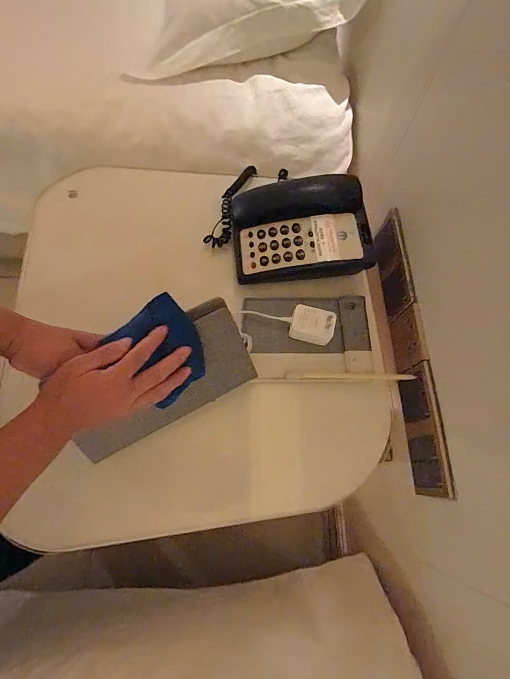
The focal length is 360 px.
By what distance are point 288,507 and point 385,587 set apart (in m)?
0.31

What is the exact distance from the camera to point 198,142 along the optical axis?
70.2 centimetres

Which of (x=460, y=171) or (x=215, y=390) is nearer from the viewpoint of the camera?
(x=215, y=390)

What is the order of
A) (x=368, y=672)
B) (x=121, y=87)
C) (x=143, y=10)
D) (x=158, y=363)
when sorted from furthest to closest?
(x=143, y=10), (x=121, y=87), (x=368, y=672), (x=158, y=363)

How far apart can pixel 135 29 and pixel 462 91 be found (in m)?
1.47

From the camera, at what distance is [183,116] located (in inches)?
27.15

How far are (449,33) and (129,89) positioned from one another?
23.12 inches

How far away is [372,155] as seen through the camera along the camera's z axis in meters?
0.82

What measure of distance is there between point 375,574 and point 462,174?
80.4 cm

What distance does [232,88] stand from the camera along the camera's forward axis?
70.4 cm

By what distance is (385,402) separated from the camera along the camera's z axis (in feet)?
1.57

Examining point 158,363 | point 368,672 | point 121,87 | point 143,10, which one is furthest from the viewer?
point 143,10

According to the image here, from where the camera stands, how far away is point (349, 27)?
0.68 m

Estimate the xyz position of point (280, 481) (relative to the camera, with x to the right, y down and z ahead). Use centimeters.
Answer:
(3.4, 18.8, 47.0)

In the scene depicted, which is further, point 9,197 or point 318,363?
point 9,197

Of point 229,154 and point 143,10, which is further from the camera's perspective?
point 143,10

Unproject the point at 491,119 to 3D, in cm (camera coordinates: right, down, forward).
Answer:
(44.4, -41.4, 66.8)

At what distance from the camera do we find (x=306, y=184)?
0.54 m

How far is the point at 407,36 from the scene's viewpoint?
2.110 ft

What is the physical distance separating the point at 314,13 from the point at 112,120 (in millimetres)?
423

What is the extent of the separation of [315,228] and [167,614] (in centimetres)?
64.4

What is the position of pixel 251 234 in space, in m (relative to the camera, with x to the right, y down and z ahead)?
(-0.005, -0.161, 0.547)

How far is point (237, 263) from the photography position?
0.55 metres
